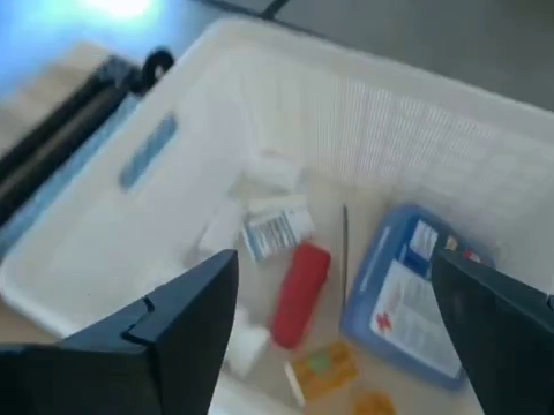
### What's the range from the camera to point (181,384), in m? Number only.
0.070

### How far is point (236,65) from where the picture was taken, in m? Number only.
0.379

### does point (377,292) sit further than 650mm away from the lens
no

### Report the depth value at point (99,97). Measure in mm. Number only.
562

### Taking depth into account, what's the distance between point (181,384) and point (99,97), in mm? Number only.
578

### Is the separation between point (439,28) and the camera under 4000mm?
yes

